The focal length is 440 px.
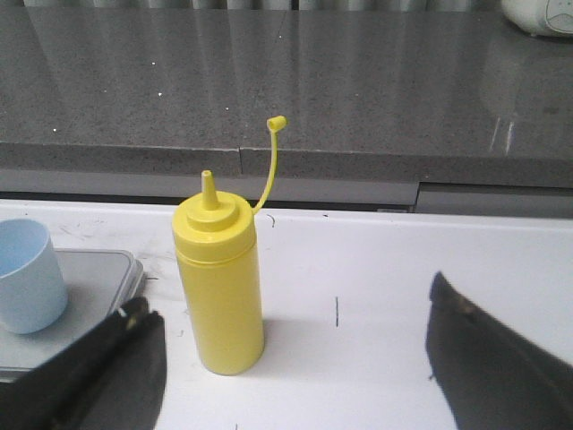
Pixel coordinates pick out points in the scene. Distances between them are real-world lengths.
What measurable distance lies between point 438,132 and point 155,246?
0.38m

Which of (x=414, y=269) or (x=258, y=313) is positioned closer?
(x=258, y=313)

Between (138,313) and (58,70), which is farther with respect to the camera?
(58,70)

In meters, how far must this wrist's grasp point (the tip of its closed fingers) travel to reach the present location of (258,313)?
0.27

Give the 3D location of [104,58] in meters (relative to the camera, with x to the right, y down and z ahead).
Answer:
(-0.316, -0.257, 0.782)

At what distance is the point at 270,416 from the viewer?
1.214ft

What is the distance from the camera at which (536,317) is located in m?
0.45

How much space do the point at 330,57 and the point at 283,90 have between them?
0.525 ft

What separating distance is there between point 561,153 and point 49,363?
1.869ft

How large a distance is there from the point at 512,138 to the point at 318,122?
23.8 cm

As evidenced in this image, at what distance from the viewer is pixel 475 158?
51.0 centimetres

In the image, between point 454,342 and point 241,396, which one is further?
point 241,396

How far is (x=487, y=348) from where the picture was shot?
0.08 m

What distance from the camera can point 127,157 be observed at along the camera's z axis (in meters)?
0.55

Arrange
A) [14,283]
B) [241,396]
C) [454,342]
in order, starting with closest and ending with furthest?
[454,342]
[14,283]
[241,396]

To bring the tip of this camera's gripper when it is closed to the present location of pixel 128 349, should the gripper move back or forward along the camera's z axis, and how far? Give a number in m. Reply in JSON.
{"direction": "back", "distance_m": 0.022}

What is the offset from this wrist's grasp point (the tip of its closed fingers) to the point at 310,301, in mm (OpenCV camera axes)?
(25, 70, 350)

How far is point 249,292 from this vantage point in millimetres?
349

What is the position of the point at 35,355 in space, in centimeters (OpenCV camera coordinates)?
(-20.8, 12.6, 37.3)

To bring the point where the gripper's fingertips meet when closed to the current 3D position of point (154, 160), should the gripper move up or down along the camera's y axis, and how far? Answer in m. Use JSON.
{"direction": "up", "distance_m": 0.087}

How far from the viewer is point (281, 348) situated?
421 millimetres

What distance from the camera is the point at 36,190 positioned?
0.61m

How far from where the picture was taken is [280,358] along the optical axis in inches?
16.26

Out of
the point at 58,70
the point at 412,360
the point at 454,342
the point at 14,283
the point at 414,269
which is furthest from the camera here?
the point at 58,70

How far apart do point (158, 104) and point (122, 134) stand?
92 millimetres

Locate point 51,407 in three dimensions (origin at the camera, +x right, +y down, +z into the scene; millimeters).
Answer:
(-35, 31, 67)
